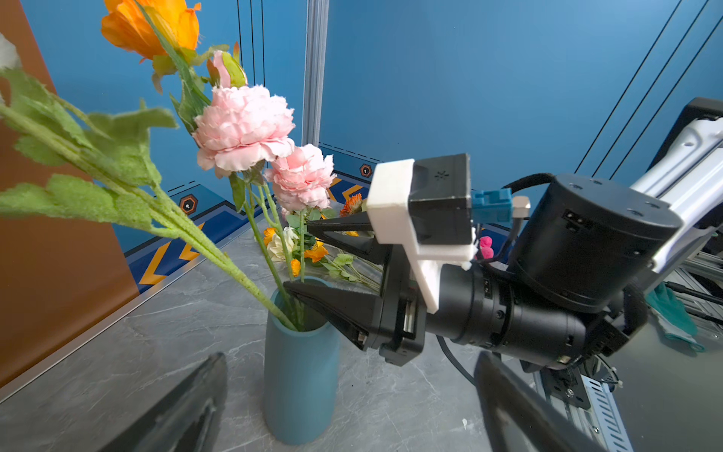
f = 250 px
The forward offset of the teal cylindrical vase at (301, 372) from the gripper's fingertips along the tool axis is 103 mm.
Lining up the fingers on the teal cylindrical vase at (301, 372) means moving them 48 mm left and 152 mm down.
